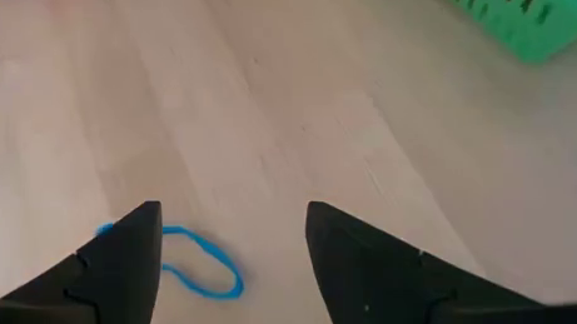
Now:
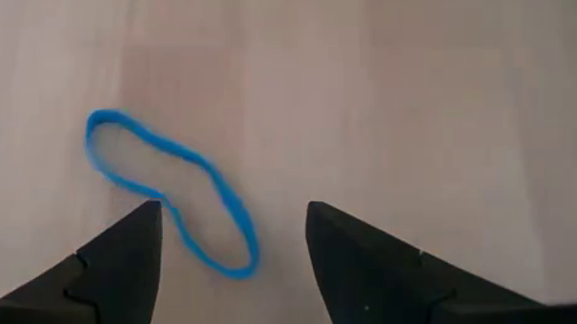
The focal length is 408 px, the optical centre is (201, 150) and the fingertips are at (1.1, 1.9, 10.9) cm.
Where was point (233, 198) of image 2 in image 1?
[209, 244]
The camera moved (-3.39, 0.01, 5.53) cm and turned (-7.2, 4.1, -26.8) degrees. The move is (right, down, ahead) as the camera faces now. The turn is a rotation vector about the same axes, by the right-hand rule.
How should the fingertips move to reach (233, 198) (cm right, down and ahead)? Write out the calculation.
Same point in image 1: (209, 244)
Lens distortion: small
With the camera's turn undone = (209, 244) rotated by (7.2, -4.1, 26.8) degrees = (150, 180)
Parallax in x = 150 - 233 = -83 px
Pixels from centre = 150 - 201 = -51 px
Depth = (focal length * move right - pixels from centre * move ahead) / parallax = (408 * (-3.39) - (-51) * 5.53) / (-83) = (-1383.12 - (-282.03)) / (-83) = -1101.09 / (-83) = 13.3 cm
Right of the camera = (x - centre x) * depth / focal length = (233 - 201) * 13.3 / 408 = 1.0 cm
Down from the camera = (y - centre y) * depth / focal length = (198 - 150) * 13.3 / 408 = 1.6 cm
Offset = (right, down, depth) - fingertips = (1.0, 1.6, 13.3) - (1.1, 1.9, 10.9) = (-0.1, -0.3, 2.4) cm
Would the fingertips close on that exact spot? no
